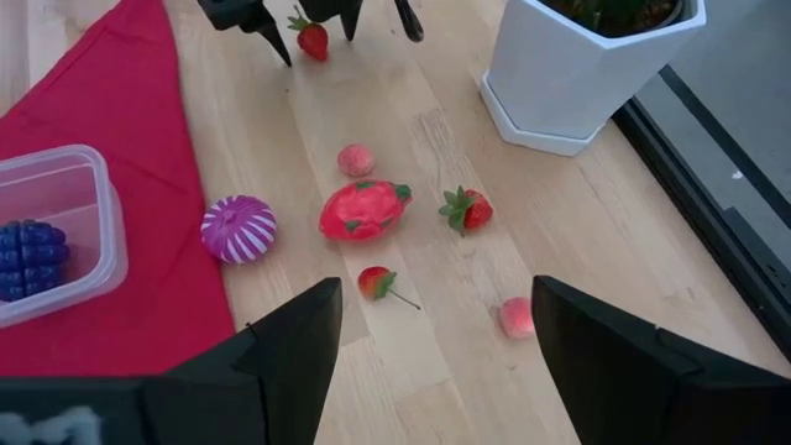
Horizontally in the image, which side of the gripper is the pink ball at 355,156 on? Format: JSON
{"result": "left"}
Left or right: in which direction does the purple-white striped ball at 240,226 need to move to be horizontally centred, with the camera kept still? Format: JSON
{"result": "right"}
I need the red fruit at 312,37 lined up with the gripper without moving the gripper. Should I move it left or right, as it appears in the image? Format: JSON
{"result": "right"}
